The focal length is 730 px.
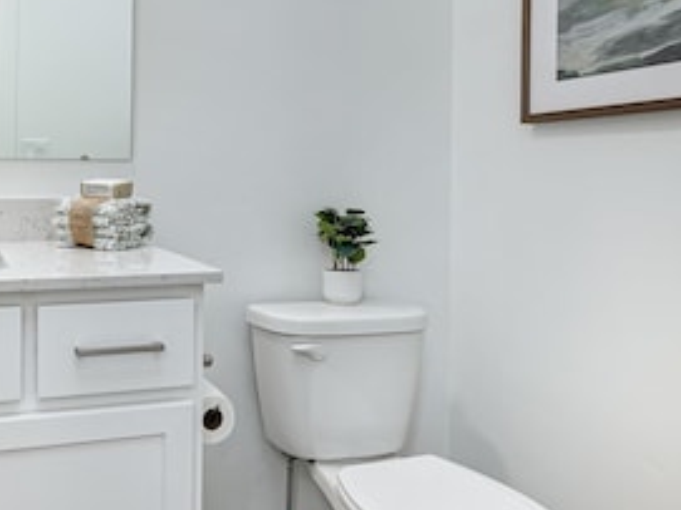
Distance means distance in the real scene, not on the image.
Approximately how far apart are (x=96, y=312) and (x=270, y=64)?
941 mm

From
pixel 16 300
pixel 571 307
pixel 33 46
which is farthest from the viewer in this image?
pixel 571 307

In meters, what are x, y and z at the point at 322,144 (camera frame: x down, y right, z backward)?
(-0.30, -0.06, -1.96)

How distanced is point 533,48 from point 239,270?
2.89 ft

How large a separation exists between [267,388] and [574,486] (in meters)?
0.70

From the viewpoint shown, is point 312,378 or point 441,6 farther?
point 441,6

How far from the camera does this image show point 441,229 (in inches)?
85.9

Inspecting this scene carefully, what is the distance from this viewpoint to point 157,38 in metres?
1.70

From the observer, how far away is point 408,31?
206 centimetres

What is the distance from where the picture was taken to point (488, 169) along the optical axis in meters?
2.06

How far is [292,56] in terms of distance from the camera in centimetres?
189

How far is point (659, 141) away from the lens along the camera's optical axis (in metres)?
1.63

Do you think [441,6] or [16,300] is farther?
[441,6]

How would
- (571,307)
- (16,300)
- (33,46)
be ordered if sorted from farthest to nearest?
(571,307) > (33,46) > (16,300)

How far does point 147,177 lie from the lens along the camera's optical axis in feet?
5.66

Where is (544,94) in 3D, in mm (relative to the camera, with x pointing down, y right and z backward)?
(-385, 455, -1850)

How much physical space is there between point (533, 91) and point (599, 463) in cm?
84

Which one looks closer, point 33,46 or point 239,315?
point 33,46

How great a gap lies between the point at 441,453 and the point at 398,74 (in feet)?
3.50

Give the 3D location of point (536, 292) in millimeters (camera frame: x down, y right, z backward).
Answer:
(80, 444, -1943)

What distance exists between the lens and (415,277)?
2.15 metres

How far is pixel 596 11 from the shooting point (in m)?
1.72

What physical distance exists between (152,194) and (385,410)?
2.47ft
